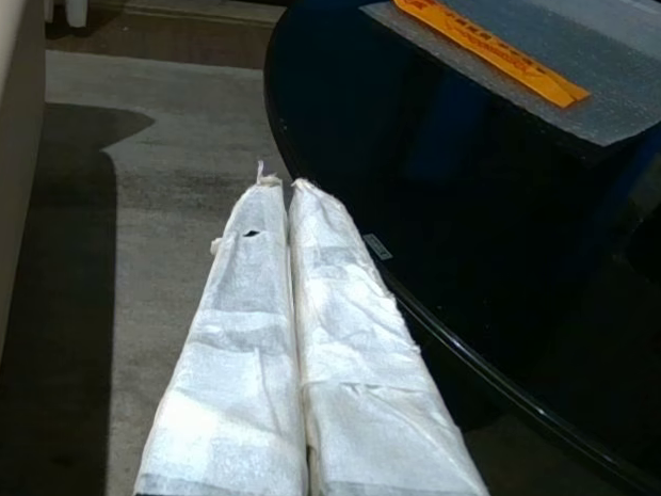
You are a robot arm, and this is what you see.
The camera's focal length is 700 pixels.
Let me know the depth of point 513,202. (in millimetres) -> 587 mm
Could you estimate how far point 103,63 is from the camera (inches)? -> 55.0 in
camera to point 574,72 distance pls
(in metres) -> 0.799 m
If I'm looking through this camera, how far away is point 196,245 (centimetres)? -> 106.9 cm
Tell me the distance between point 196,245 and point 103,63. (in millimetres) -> 573 mm
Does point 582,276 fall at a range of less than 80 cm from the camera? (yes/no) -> yes
